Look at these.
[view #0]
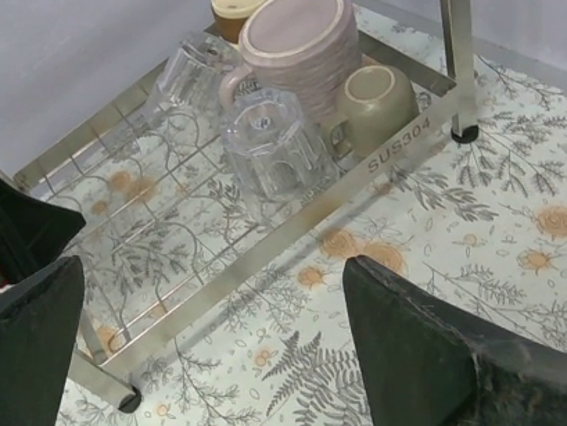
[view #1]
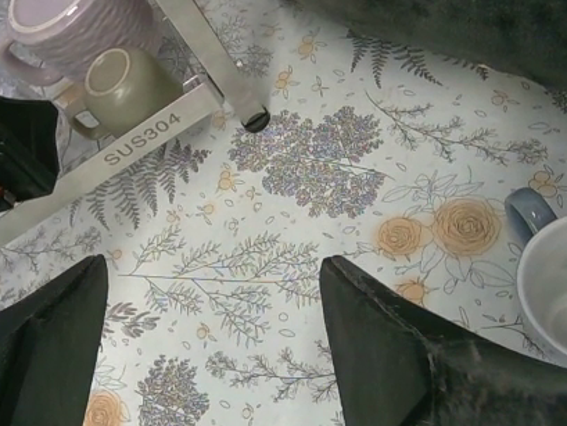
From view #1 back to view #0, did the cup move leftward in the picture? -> no
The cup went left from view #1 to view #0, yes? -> no
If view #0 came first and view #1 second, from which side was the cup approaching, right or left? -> right
